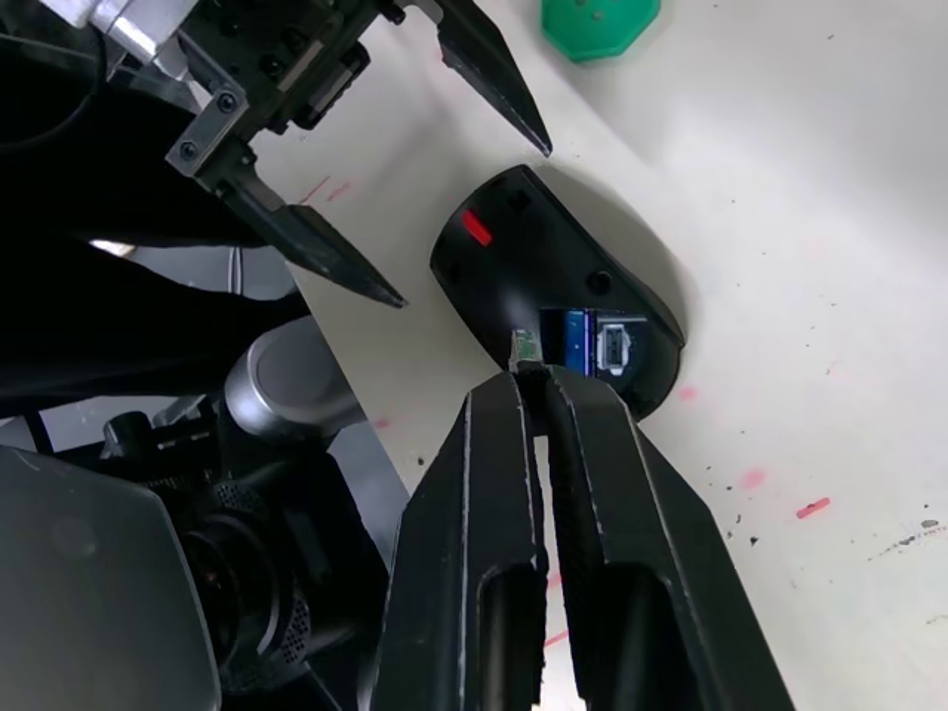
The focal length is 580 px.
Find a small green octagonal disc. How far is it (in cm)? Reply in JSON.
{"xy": [584, 28], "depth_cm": 22.1}
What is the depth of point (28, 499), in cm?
23.1
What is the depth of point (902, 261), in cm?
17.8
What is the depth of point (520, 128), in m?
0.196
